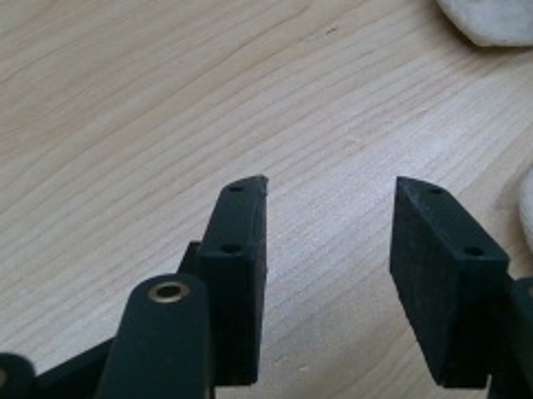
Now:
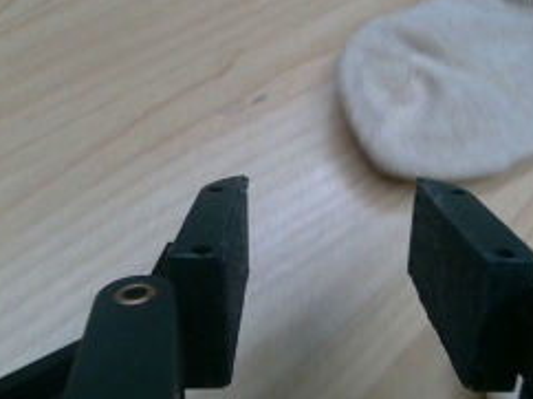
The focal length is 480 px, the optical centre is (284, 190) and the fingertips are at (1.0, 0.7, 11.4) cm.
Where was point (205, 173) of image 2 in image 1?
[293, 83]
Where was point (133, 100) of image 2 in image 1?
[231, 35]
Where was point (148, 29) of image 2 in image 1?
out of view
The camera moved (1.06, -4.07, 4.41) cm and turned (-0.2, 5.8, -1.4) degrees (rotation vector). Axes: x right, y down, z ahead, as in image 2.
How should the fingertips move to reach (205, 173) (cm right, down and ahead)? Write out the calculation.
In image 1: (293, 83)
Lens distortion: small
Without the rotation = (293, 83) rotated by (0.2, -5.8, 1.4) degrees = (247, 81)
Disparity in y = 81 - 173 = -92 px
Pixels from centre = 81 - 190 = -109 px
Depth = (focal length * move down - pixels from centre * move ahead) / disparity = (480 * (-4.07) - (-109) * 4.41) / (-92) = (-1953.6 - (-480.69)) / (-92) = -1472.91 / (-92) = 16.0 cm
Right of the camera = (x - centre x) * depth / focal length = (205 - 284) * 16.0 / 480 = -2.6 cm
Down from the camera = (y - centre y) * depth / focal length = (173 - 190) * 16.0 / 480 = -0.6 cm
From the fingertips = (right, down, depth) - fingertips = (-2.6, -0.6, 16.0) - (1.0, 0.7, 11.4) = (-3.6, -1.3, 4.6) cm
Between the fingers? no
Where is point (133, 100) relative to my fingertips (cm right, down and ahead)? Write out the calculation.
In image 1: (231, 35)
Lens distortion: small
Without the rotation = (231, 35) rotated by (0.2, -5.8, 1.4) degrees = (185, 29)
Disparity in y = 29 - 100 = -71 px
Pixels from centre = 29 - 190 = -161 px
Depth = (focal length * move down - pixels from centre * move ahead) / disparity = (480 * (-4.07) - (-161) * 4.41) / (-71) = (-1953.6 - (-710.01)) / (-71) = -1243.59 / (-71) = 17.5 cm
Right of the camera = (x - centre x) * depth / focal length = (133 - 284) * 17.5 / 480 = -5.5 cm
Down from the camera = (y - centre y) * depth / focal length = (100 - 190) * 17.5 / 480 = -3.3 cm
From the fingertips = (right, down, depth) - fingertips = (-5.5, -3.3, 17.5) - (1.0, 0.7, 11.4) = (-6.5, -4.0, 6.1) cm
Between the fingers? no
